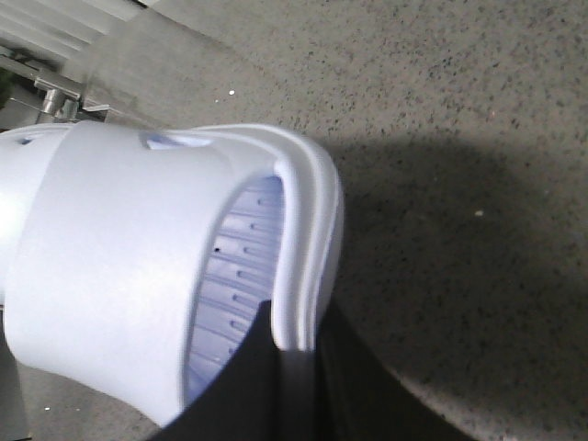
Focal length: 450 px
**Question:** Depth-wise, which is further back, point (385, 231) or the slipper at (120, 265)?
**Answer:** point (385, 231)

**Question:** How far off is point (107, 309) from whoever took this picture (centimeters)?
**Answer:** 12.6

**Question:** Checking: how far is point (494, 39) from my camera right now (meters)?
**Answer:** 0.213

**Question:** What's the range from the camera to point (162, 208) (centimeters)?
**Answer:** 12.8

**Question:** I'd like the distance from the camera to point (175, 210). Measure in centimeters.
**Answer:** 12.6

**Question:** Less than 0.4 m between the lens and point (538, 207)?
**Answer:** Yes

